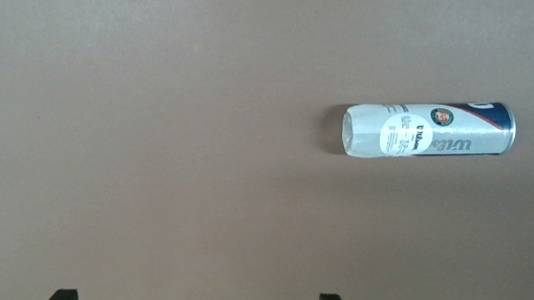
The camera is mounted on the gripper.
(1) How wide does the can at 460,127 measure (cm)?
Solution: 7.0 centimetres
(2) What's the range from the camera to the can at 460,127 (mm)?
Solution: 535 millimetres
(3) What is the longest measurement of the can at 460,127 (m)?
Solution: 0.226 metres
